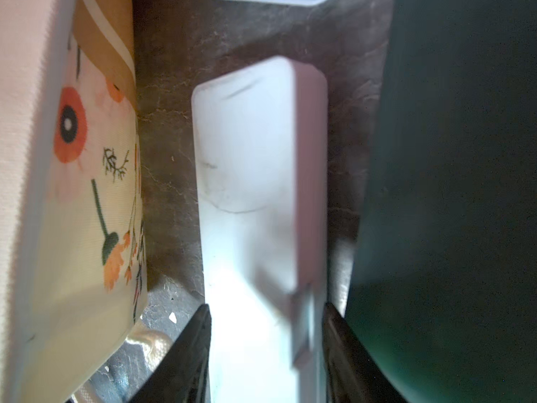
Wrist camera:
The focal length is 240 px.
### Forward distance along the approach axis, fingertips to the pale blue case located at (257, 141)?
About 3.1 centimetres, forward only.

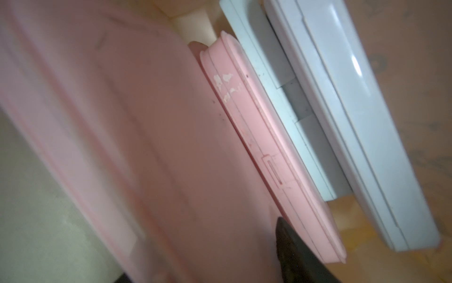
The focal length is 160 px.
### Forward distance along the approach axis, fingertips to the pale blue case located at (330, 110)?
About 1.4 centimetres, forward only.

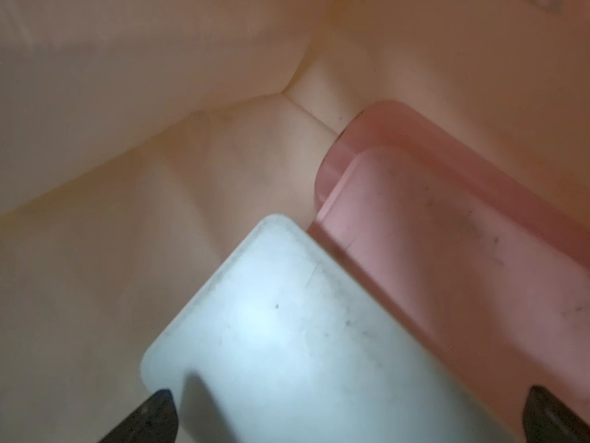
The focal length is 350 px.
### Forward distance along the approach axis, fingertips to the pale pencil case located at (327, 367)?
About 1.5 centimetres, forward only.

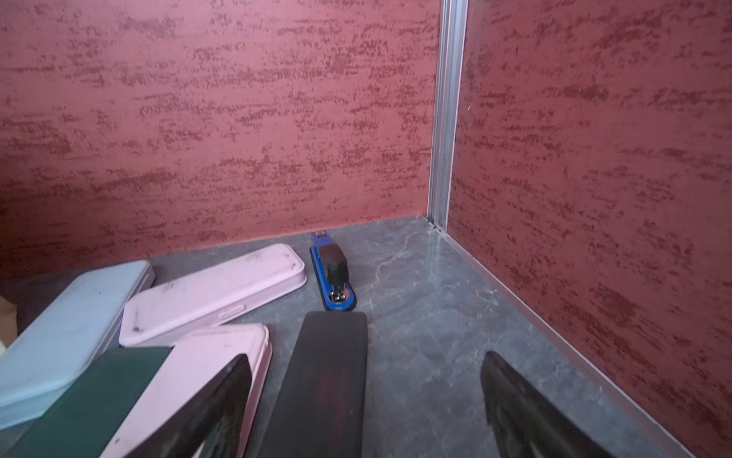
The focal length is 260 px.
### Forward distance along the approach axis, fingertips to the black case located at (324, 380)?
About 7.6 centimetres, forward only.

